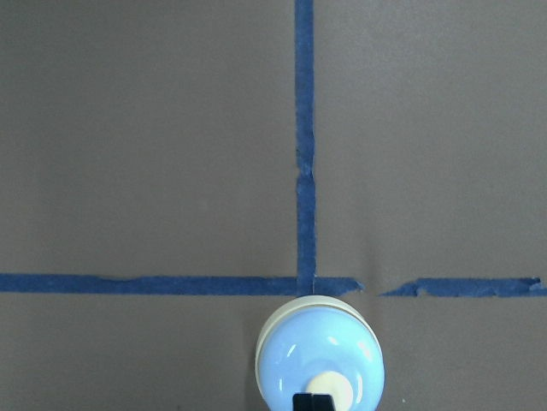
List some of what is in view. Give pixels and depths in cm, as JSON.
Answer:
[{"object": "cream button", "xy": [329, 384], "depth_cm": 16.8}, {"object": "light-blue bell", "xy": [320, 350], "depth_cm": 17.4}]

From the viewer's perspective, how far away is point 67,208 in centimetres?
21.0

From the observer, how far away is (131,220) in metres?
0.21

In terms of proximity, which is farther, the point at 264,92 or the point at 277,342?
the point at 264,92

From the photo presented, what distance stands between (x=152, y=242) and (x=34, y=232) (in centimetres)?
6.3

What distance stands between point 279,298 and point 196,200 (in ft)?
0.22

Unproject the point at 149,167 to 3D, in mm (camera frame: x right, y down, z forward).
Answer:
(-66, -20, 210)

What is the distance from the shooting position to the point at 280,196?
0.692 feet

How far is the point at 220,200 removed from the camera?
0.691 ft

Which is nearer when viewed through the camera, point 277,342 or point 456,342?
point 277,342

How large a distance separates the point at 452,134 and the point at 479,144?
0.01 metres

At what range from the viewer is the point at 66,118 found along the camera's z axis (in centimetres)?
21.0

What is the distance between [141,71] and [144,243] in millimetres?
91

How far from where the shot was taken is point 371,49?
211 mm

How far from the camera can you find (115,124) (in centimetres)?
21.0

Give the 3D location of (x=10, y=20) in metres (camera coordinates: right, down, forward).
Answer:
(-0.141, -0.098, 0.209)

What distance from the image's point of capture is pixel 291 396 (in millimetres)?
172

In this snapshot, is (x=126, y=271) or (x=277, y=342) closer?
(x=277, y=342)
